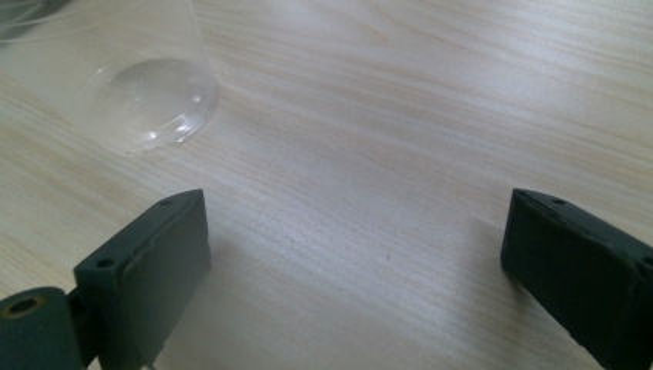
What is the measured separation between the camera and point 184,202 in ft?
0.25

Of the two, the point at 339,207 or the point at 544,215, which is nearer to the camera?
the point at 544,215

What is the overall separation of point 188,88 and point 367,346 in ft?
0.34

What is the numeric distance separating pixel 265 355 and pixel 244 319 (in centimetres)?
1.1

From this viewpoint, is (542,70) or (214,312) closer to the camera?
(214,312)

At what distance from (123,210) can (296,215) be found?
5.6 centimetres

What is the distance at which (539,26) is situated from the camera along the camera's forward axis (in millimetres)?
149

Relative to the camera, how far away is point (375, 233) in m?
0.10

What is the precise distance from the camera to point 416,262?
0.327 ft

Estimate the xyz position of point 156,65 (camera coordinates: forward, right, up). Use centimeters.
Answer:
(11.7, -6.0, 4.2)

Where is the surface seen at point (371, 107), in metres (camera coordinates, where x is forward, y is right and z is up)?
(0.127, 0.018, 0.029)

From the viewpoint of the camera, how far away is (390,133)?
12.2 cm

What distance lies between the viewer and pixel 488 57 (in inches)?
5.49

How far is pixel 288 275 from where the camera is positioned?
0.322 feet

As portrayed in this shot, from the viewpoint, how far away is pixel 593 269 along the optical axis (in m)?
0.06

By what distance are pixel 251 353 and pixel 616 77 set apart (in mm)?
169

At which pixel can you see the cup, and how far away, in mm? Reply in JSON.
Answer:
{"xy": [145, 85], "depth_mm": 116}

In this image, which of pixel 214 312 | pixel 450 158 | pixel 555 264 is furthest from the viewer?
pixel 450 158
